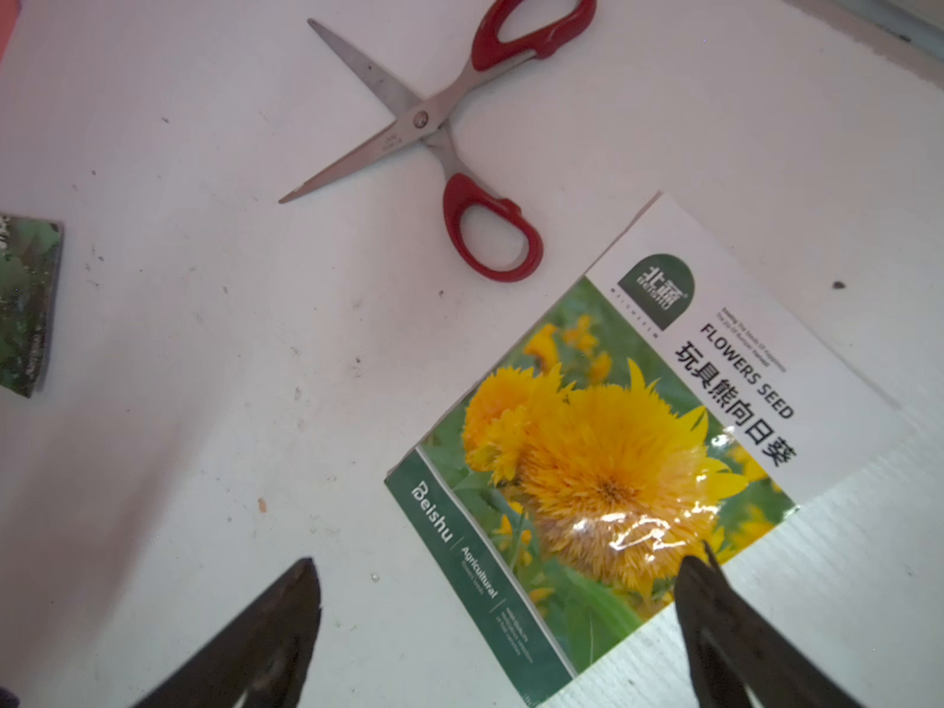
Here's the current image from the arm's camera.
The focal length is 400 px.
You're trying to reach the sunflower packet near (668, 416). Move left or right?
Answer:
right
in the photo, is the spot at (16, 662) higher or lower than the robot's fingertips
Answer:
lower
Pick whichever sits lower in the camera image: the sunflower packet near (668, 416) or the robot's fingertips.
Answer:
the robot's fingertips
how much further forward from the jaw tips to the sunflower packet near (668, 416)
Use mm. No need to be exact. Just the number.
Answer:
69
